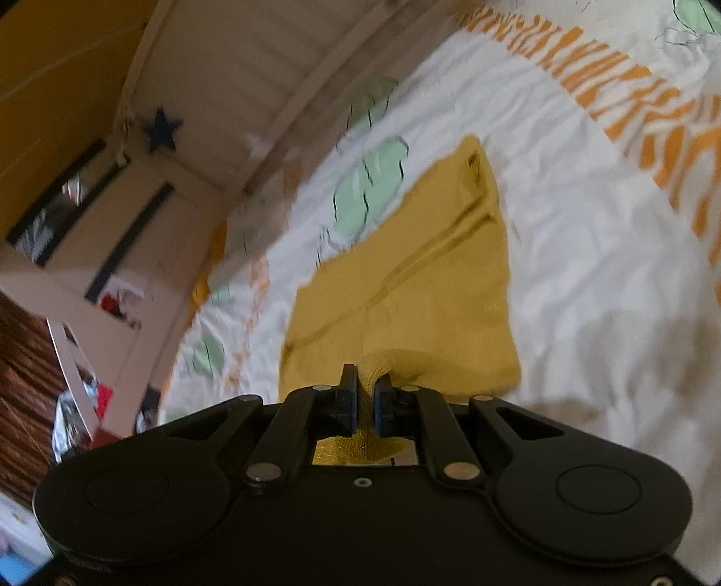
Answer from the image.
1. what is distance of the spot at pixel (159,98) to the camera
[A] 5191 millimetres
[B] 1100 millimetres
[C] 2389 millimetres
[B]
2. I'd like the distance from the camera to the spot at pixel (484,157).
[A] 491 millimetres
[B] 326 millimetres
[B]
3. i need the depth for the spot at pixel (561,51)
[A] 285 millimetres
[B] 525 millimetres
[A]
